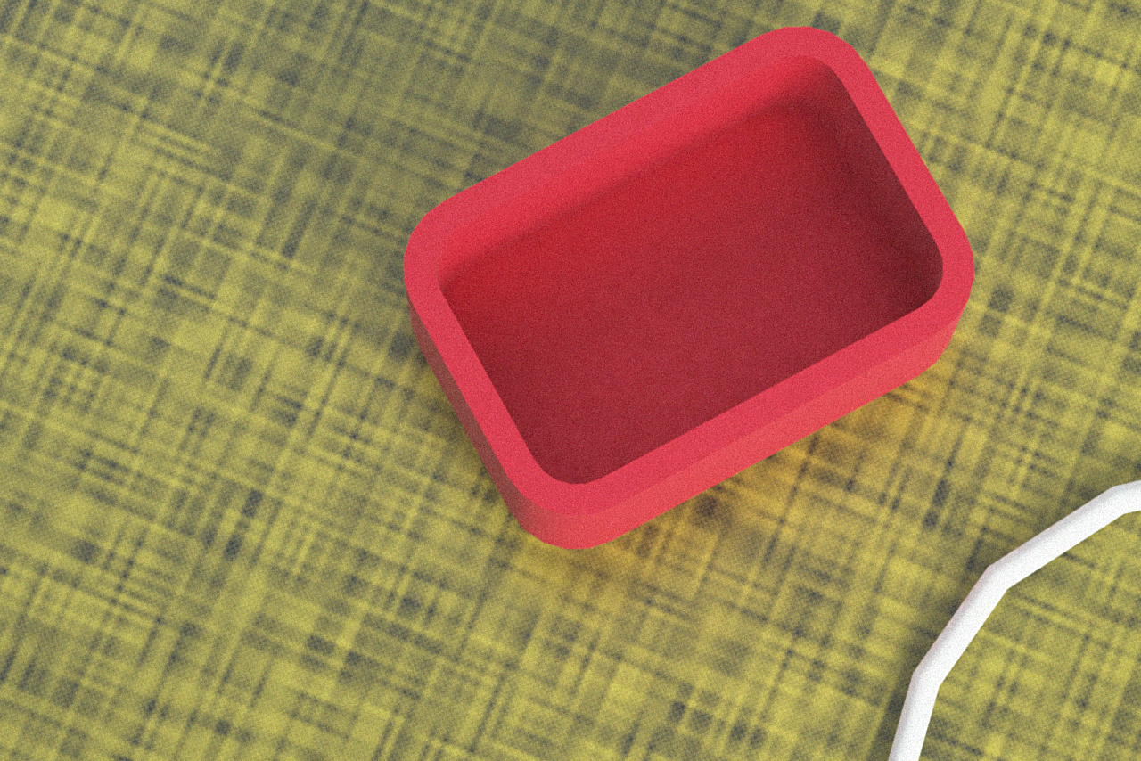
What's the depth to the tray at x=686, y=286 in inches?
29.7 inches.
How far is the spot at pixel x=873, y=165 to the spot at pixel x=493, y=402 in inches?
3.5 inches.
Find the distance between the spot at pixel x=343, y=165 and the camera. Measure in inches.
30.0 inches.
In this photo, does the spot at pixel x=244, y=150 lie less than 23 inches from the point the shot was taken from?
No.
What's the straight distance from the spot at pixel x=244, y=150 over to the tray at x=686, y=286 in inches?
3.6 inches.
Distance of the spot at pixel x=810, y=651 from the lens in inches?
29.2 inches.
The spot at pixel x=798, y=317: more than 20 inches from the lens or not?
Yes.
